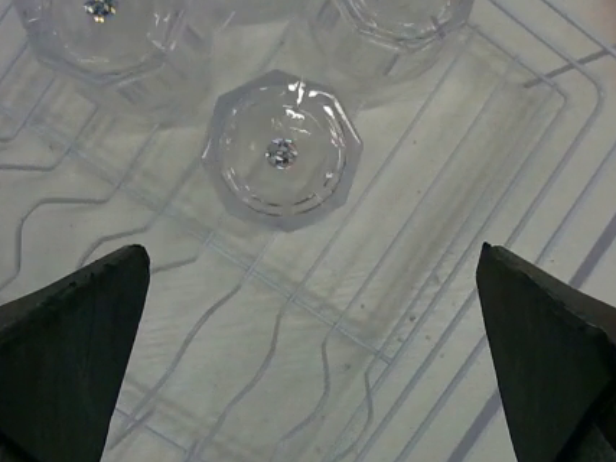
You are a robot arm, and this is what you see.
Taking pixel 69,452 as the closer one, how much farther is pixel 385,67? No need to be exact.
Roughly 141 mm farther from the camera.
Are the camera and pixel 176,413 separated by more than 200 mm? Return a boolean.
True
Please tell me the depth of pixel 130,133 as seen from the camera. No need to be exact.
332 mm from the camera.
